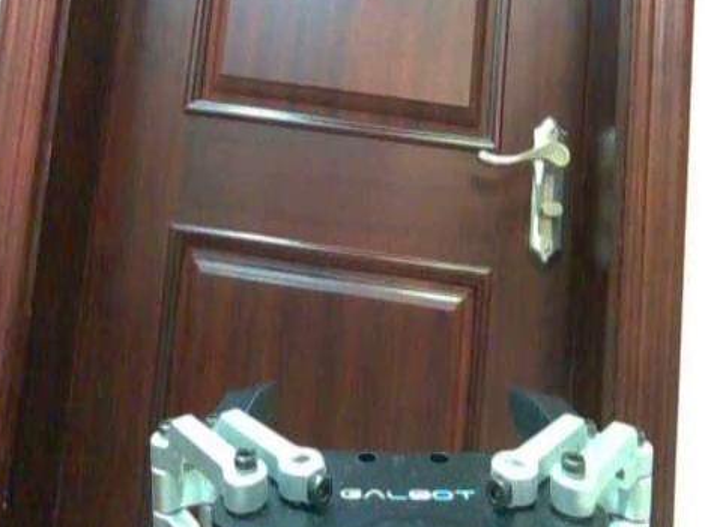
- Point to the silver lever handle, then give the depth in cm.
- (535, 170), 64.3 cm
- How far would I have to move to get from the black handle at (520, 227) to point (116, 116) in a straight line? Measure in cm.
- I don't see any black handle in this image.
